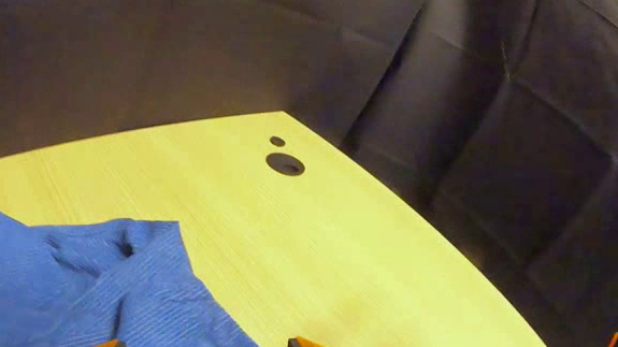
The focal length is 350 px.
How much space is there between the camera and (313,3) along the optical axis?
0.42m

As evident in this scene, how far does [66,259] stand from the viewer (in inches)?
7.73

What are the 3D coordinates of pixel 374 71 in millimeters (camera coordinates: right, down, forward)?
(144, -235, 669)

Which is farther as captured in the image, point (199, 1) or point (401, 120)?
point (401, 120)

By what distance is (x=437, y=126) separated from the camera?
71.5 cm

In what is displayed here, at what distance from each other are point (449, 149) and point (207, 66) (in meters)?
0.55

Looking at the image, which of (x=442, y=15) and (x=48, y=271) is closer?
(x=48, y=271)

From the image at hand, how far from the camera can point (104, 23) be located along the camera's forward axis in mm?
252

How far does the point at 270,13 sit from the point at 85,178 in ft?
1.02

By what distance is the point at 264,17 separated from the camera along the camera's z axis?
387 millimetres

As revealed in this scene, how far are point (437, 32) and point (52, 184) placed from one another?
747 mm

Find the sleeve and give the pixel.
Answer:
[146,264]

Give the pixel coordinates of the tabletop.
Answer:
(334, 264)

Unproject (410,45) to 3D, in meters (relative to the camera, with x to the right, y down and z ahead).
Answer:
(0.236, -0.314, 0.680)

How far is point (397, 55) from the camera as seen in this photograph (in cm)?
69.8

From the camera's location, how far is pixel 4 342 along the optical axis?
0.12 meters

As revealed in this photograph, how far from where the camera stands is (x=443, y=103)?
695 millimetres

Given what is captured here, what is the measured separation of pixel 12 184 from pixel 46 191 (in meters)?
0.04

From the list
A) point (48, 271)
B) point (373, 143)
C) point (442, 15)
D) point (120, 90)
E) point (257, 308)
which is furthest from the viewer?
point (373, 143)
